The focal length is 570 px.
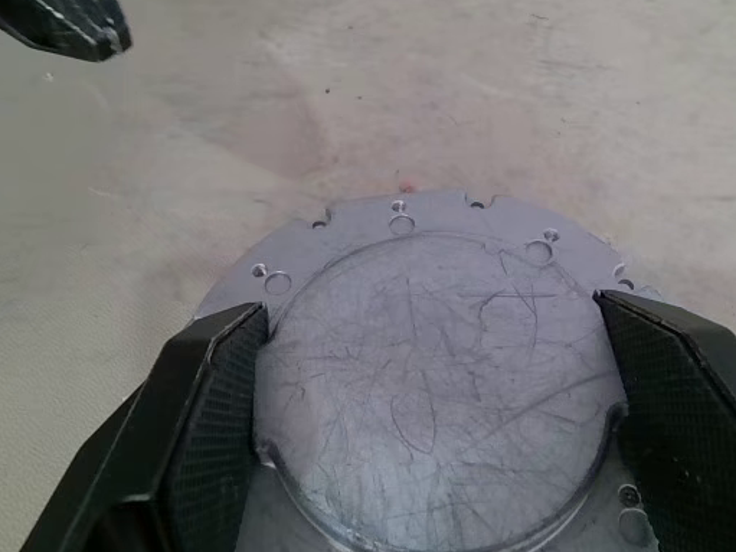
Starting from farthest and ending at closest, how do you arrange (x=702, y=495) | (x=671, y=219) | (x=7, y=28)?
1. (x=671, y=219)
2. (x=7, y=28)
3. (x=702, y=495)

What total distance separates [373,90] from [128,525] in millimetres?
135

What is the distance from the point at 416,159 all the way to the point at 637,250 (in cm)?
5.9

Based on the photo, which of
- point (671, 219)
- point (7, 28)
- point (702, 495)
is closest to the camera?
point (702, 495)

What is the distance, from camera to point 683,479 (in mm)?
71

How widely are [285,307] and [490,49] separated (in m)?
0.11

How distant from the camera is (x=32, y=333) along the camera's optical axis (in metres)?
0.13

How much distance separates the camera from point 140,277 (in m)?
0.13

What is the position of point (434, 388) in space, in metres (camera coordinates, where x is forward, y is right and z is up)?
(0.092, 0.011, -0.018)

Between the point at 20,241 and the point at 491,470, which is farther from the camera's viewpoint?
the point at 20,241

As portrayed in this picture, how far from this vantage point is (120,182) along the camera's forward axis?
0.15 m

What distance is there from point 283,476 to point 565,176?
0.10m

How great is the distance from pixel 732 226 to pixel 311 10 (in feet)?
0.45

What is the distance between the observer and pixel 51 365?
124 mm

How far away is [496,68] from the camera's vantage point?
0.544 feet

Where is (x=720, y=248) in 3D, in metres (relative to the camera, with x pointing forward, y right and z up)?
(0.129, 0.082, 0.006)

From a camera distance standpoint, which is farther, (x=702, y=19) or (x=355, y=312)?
(x=702, y=19)

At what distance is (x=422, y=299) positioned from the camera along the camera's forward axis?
0.10 meters

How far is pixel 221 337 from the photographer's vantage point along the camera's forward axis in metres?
0.08

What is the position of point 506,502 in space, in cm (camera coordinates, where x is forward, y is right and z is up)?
(8.1, 2.0, -3.2)

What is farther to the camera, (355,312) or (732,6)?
(732,6)

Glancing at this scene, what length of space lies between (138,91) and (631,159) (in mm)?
139

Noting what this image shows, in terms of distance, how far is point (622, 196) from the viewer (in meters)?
0.14
